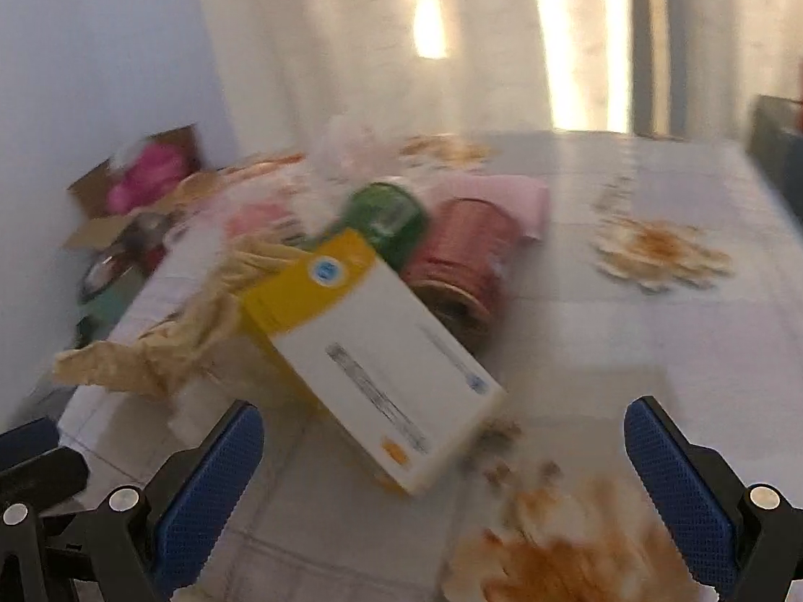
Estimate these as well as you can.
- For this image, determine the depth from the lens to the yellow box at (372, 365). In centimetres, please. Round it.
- The yellow box at (372, 365) sits about 18 cm away.
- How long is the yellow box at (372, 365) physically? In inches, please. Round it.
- It's about 4 in long.
